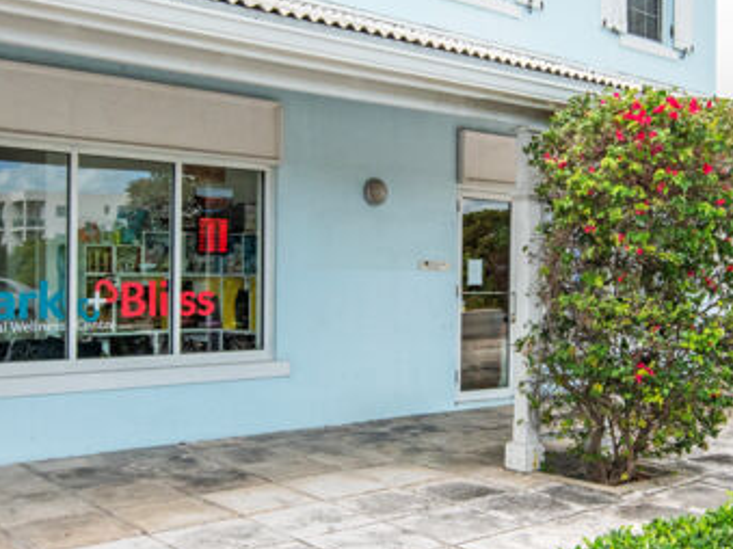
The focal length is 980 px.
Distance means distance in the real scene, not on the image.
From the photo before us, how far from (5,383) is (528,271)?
3.34 meters

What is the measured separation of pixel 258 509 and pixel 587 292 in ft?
7.38

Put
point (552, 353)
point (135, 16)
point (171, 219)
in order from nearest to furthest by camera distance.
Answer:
1. point (135, 16)
2. point (552, 353)
3. point (171, 219)

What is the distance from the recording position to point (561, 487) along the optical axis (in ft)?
19.0

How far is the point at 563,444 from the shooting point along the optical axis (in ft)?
22.9

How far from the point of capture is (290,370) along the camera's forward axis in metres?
7.54

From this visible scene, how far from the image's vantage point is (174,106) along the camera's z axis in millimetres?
6823

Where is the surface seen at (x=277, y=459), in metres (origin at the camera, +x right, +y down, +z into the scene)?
(-0.58, 1.23, 6.53)

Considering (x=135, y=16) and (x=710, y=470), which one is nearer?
(x=135, y=16)

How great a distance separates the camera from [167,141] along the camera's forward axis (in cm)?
682

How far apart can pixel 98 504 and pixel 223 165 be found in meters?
2.76

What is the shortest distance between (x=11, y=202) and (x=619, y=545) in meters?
4.80

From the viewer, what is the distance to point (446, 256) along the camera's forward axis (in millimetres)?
8514

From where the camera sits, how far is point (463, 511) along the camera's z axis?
5.22m

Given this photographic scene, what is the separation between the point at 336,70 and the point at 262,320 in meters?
2.68

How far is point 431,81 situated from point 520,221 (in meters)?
1.17

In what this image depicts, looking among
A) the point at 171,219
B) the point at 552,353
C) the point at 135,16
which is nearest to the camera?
the point at 135,16

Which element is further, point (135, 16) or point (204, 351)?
point (204, 351)

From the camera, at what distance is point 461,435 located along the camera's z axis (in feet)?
24.5

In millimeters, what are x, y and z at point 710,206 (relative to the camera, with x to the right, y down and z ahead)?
(1931, -381, 5393)

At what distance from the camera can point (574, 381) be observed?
5.88m

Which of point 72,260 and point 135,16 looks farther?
point 72,260

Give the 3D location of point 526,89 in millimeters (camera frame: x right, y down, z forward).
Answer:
(981, -1126, 5944)
